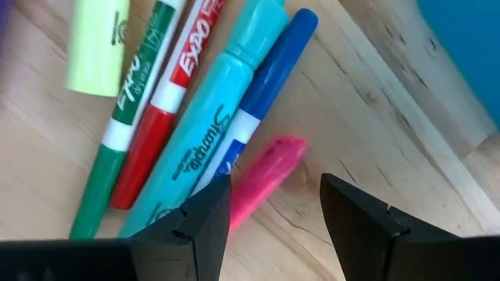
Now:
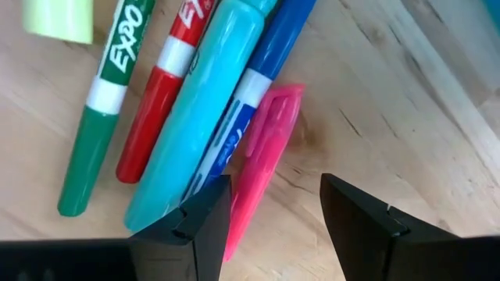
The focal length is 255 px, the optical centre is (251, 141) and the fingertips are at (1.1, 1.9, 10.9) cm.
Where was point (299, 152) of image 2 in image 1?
[301, 195]
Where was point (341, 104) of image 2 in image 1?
[339, 155]
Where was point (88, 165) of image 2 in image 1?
[101, 196]
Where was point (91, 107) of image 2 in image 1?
[105, 145]
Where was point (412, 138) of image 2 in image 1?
[405, 187]
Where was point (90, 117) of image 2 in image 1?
[103, 154]
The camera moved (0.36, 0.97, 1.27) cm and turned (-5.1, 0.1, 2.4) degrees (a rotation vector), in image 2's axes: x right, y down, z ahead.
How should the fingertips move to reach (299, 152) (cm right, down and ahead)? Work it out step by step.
Match in image 1: (301, 195)
Lens distortion: small
Corrected for the turn = (301, 195) rotated by (5.1, -0.1, -2.4) degrees = (302, 170)
Parallax in y = 170 − 152 = 18 px
Pixels from centre = 170 − 141 = 29 px
Depth = (focal length × move down − pixels from centre × move ahead) / parallax = (255 × 0.97 − 29 × 1.27) / 18 = (247.35 − 36.83) / 18 = 210.52 / 18 = 11.7 cm
Right of the camera = (x − centre x) × depth / focal length = (299 − 251) × 11.7 / 255 = 2.2 cm
Down from the camera = (y − centre y) × depth / focal length = (152 − 141) × 11.7 / 255 = 0.5 cm
From the fingertips = (right, down, depth) − fingertips = (2.2, 0.5, 11.7) − (1.1, 1.9, 10.9) = (1.1, -1.4, 0.8) cm
Between the fingers? maybe
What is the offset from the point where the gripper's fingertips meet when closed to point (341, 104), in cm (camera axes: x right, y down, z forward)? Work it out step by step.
Match in image 1: (339, 155)
Lens distortion: small
Corrected for the turn = (339, 155) rotated by (5.1, -0.1, -2.4) degrees = (339, 129)
Parallax in y = 129 − 104 = 25 px
Pixels from centre = 129 − 141 = -12 px
Depth = (focal length × move down − pixels from centre × move ahead) / parallax = (255 × 0.97 − (-12) × 1.27) / 25 = (247.35 − (-15.24)) / 25 = 262.59 / 25 = 10.5 cm
Right of the camera = (x − centre x) × depth / focal length = (341 − 251) × 10.5 / 255 = 3.7 cm
Down from the camera = (y − centre y) × depth / focal length = (104 − 141) × 10.5 / 255 = -1.5 cm
From the fingertips = (right, down, depth) − fingertips = (3.7, -1.5, 10.5) − (1.1, 1.9, 10.9) = (2.6, -3.4, -0.4) cm
Between the fingers? no
